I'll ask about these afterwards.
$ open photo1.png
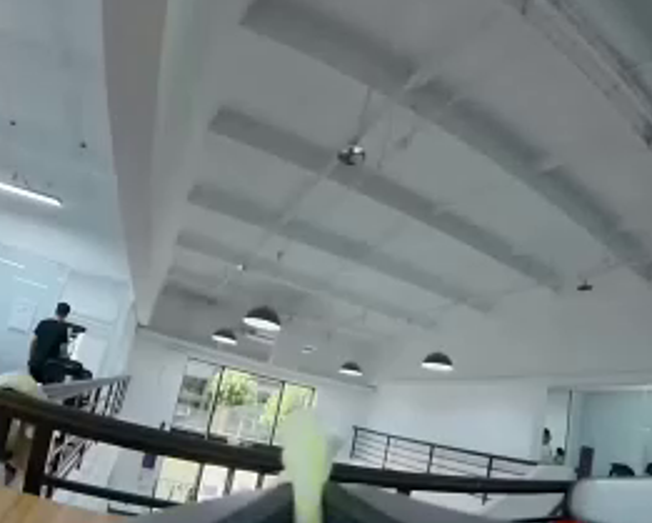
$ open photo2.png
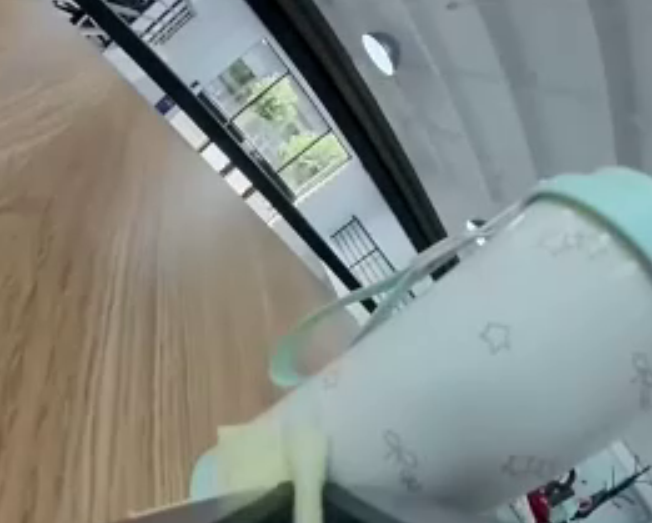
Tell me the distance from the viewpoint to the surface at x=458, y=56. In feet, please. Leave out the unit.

15.3

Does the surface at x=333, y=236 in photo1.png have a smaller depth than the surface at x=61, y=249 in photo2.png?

No.

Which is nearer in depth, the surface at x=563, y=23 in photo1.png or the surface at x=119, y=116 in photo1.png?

surface at x=119, y=116 in photo1.png

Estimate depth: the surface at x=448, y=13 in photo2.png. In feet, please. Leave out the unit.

13.8

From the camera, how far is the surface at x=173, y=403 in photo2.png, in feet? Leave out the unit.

0.5

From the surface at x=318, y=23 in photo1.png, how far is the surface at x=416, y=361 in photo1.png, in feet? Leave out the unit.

19.2

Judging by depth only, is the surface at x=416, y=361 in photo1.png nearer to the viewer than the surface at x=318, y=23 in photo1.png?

No.

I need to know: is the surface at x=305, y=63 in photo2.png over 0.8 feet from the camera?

Yes.

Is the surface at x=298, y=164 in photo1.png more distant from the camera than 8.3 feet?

Yes.

